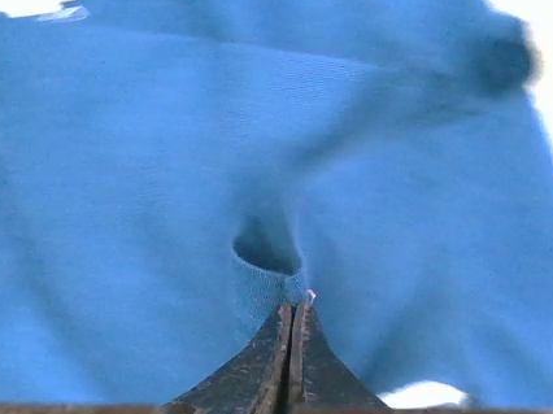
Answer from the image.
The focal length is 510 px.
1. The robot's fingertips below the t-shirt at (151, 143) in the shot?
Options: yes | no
yes
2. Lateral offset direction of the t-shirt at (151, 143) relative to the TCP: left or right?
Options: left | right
left
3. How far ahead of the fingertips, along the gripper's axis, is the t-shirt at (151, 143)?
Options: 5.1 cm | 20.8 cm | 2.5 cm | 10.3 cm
5.1 cm
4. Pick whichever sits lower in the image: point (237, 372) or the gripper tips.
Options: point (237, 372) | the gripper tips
point (237, 372)
